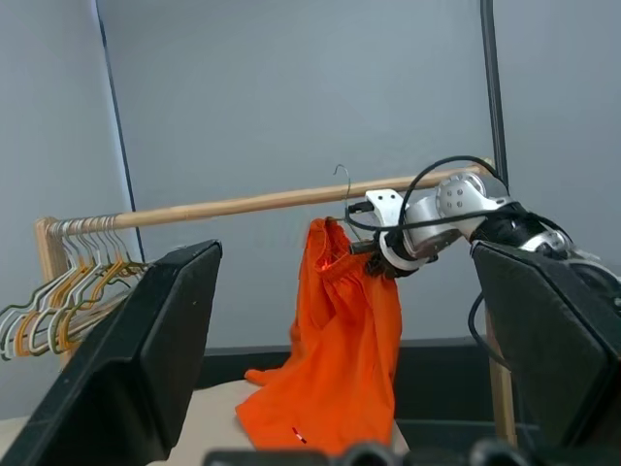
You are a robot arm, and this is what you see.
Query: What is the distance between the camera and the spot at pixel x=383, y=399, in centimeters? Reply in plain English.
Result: Looking through the camera, the spot at pixel x=383, y=399 is about 47.3cm away.
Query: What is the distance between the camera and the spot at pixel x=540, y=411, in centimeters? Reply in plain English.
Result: Looking through the camera, the spot at pixel x=540, y=411 is about 7.8cm away.
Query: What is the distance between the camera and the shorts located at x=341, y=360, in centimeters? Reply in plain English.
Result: Looking through the camera, the shorts located at x=341, y=360 is about 56.3cm away.
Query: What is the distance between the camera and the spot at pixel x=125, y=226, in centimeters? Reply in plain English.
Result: Looking through the camera, the spot at pixel x=125, y=226 is about 67.0cm away.
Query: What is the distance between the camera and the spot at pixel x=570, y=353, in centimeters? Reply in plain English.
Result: Looking through the camera, the spot at pixel x=570, y=353 is about 6.7cm away.
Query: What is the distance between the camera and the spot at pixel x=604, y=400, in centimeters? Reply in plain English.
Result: Looking through the camera, the spot at pixel x=604, y=400 is about 6.2cm away.
